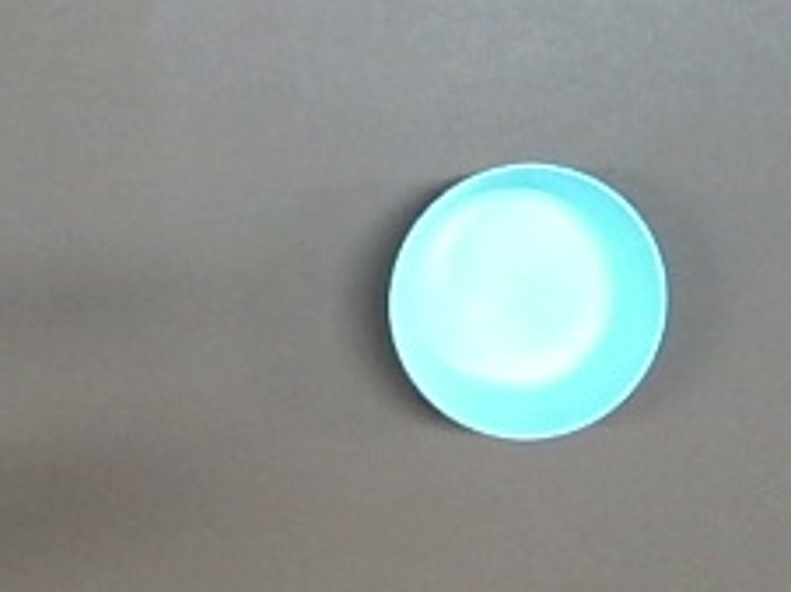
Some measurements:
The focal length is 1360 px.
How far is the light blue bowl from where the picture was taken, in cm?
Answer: 62.2
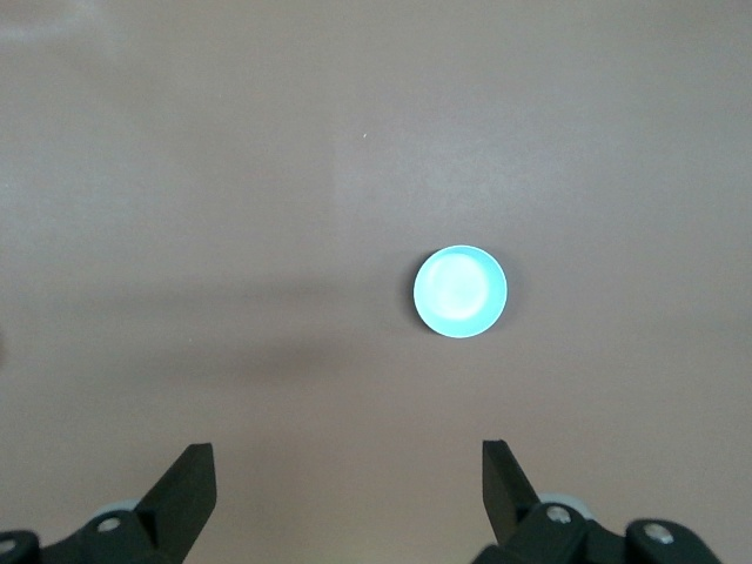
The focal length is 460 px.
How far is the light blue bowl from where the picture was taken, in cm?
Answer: 62.2
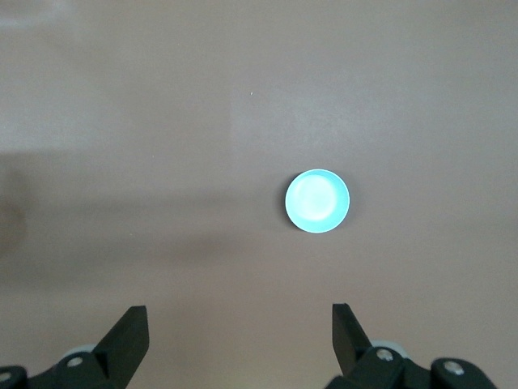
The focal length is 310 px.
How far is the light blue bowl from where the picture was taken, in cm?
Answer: 62.2
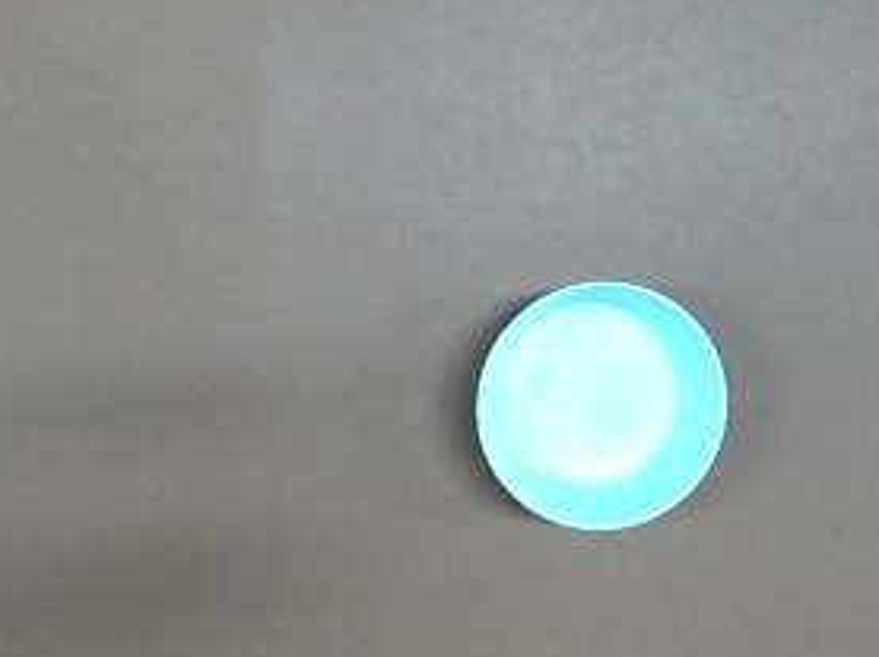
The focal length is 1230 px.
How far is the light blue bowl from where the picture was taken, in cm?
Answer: 62.5
